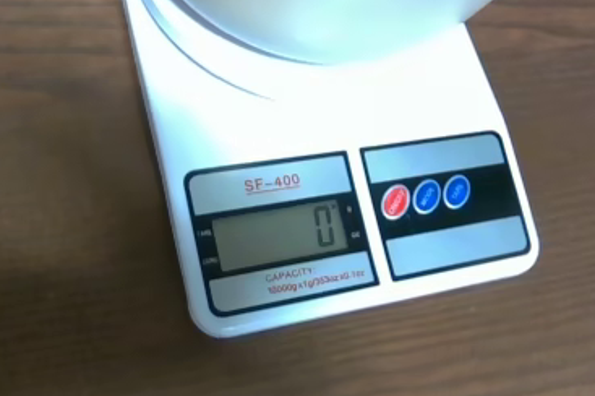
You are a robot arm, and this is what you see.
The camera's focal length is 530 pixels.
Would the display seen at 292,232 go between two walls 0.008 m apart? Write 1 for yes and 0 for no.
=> 0
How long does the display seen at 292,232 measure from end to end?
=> 0.051 m
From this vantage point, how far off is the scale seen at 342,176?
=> 0.210 m
